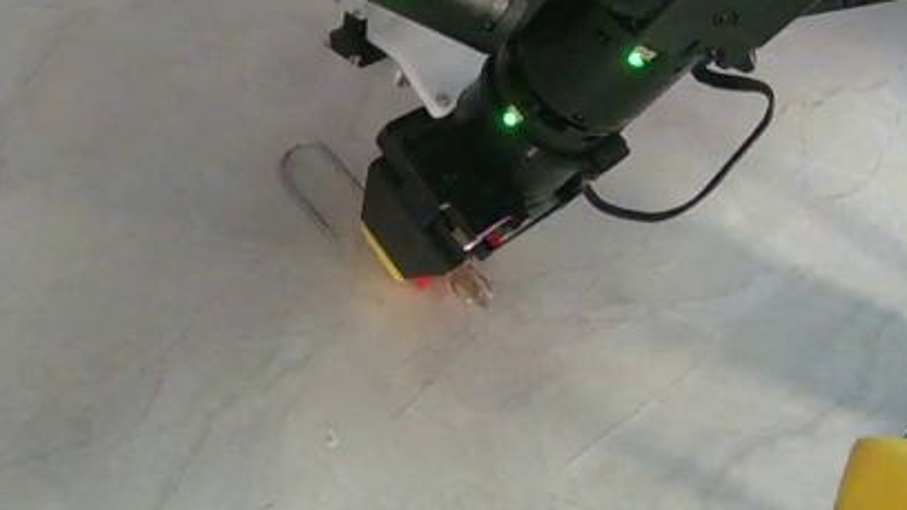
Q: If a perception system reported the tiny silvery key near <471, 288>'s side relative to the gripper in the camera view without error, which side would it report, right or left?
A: Right
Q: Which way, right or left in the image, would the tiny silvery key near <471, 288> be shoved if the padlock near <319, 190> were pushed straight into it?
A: Right
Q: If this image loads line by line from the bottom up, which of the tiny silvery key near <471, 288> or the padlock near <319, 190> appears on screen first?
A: The tiny silvery key
